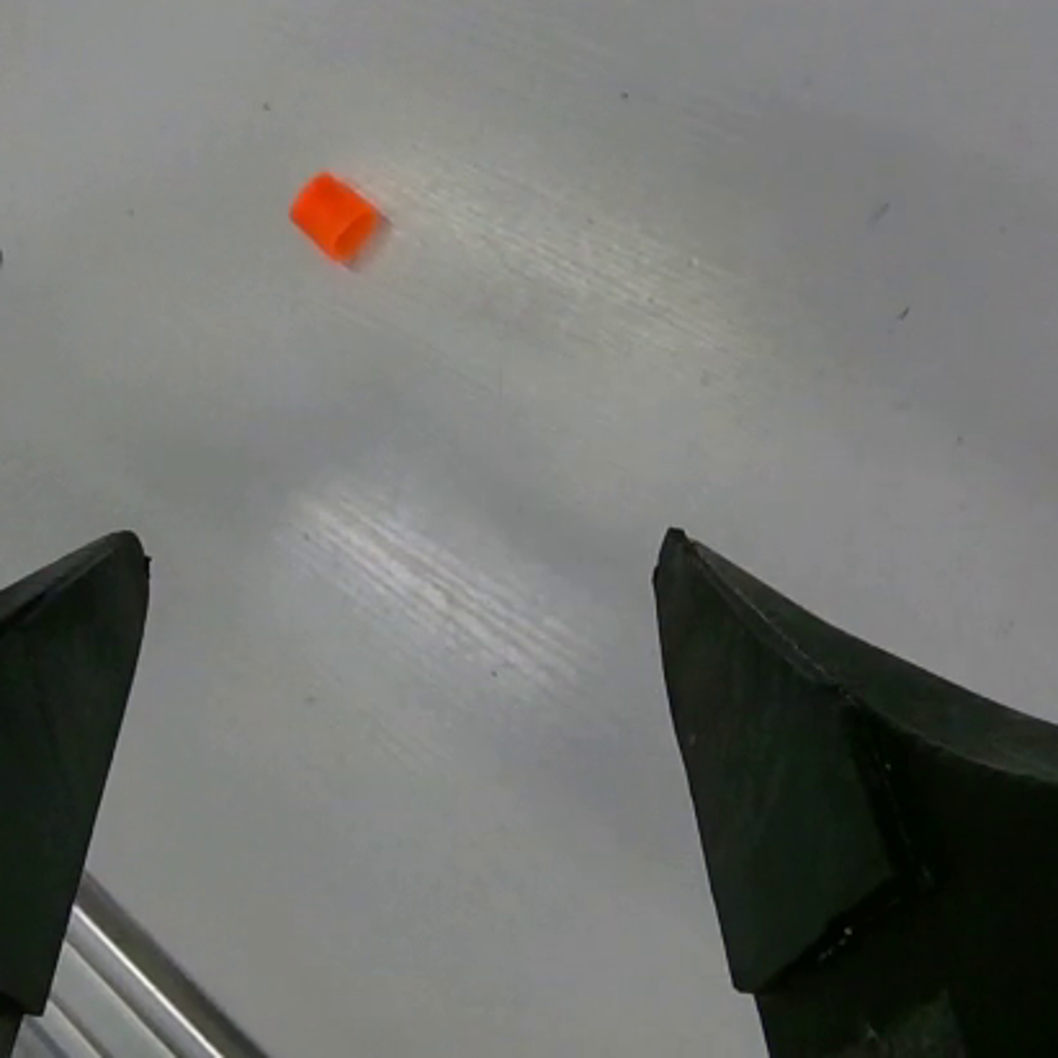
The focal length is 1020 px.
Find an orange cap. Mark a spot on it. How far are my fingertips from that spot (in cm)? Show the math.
Where the fingertips would meet: pixel (395, 560), depth ~ 14.9 cm
Orange cap: pixel (335, 214), depth ~ 41.9 cm
Forward = object depth - fingertip depth = 41.9 - 14.9 = 27.0 cm
Right of the fingertips ~ -3.4 cm
Down from the fingertips ~ -11.0 cm
Straight-line distance = sqrt(forward**2 + right**2 + down**2) = sqrt(27.0**2 + (-3.4)**2 + (-11.0)**2) = 29.4 cm
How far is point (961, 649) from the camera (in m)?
0.313
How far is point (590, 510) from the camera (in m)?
0.371
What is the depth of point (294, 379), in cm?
43.5
